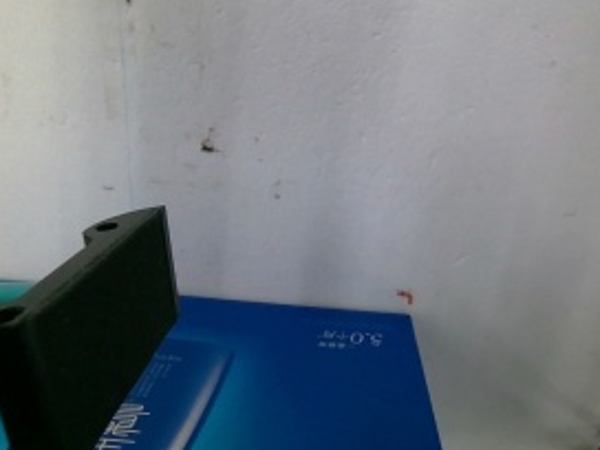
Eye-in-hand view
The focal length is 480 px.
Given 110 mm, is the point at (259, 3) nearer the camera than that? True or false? False
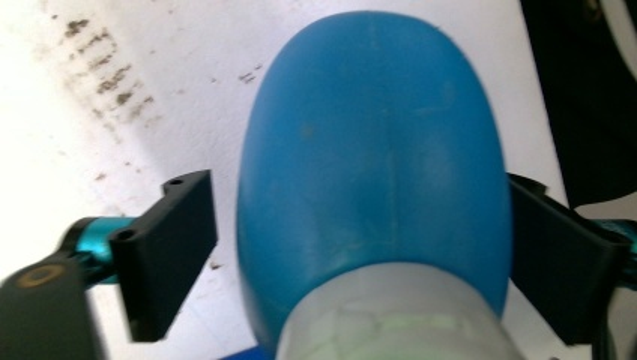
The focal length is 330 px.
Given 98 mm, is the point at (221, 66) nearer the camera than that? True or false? False
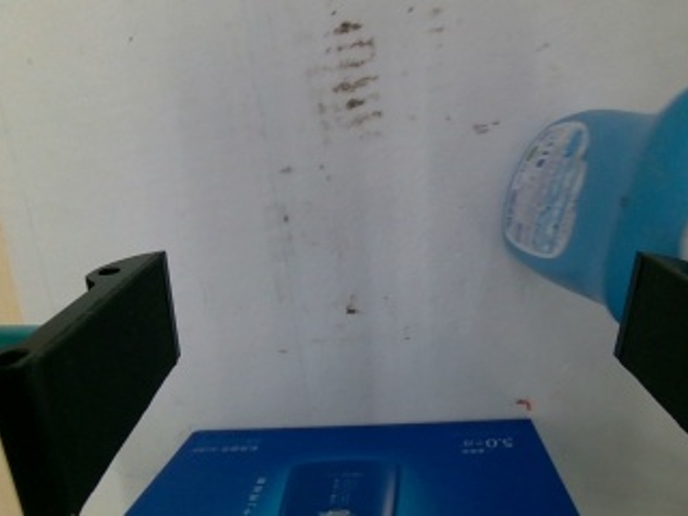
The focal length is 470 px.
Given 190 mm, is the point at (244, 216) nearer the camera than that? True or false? False
